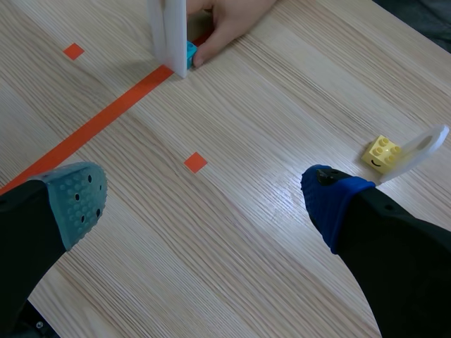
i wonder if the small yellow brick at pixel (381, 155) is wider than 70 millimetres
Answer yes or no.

no

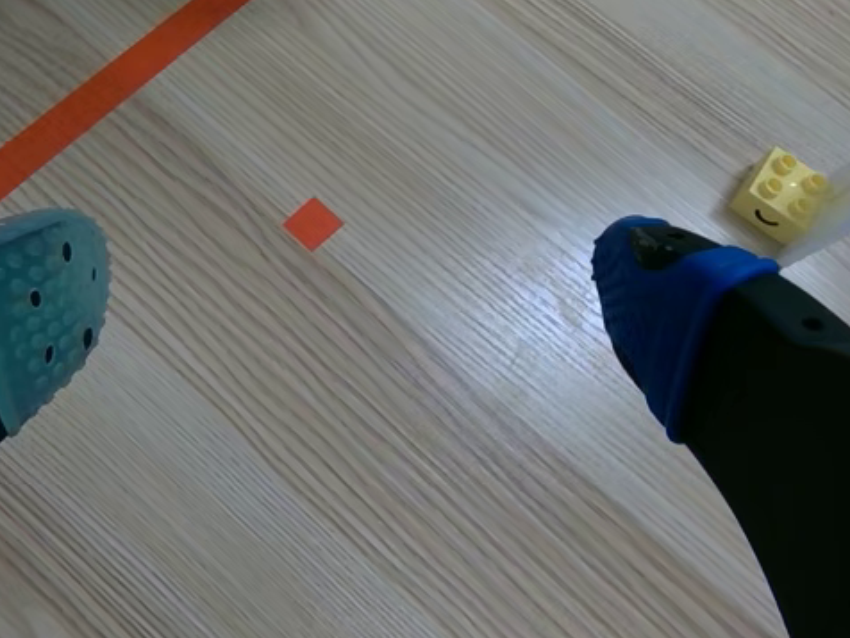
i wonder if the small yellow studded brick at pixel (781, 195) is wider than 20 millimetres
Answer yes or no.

yes

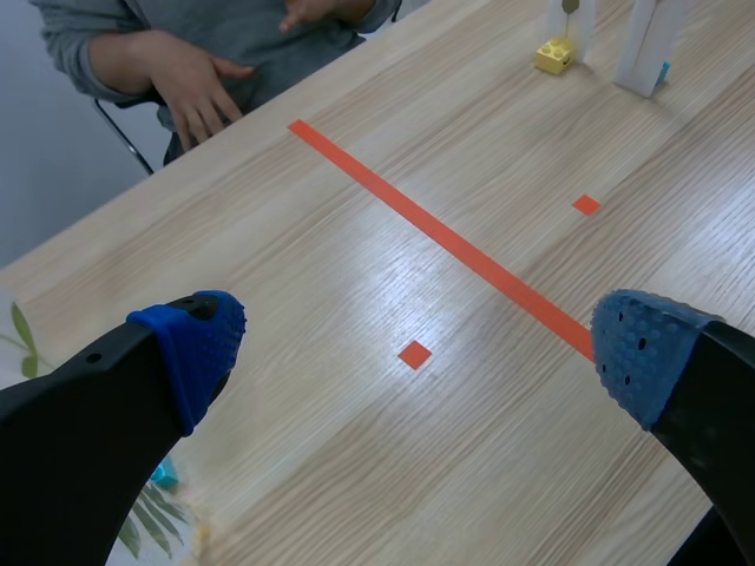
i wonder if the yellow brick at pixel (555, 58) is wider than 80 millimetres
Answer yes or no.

no

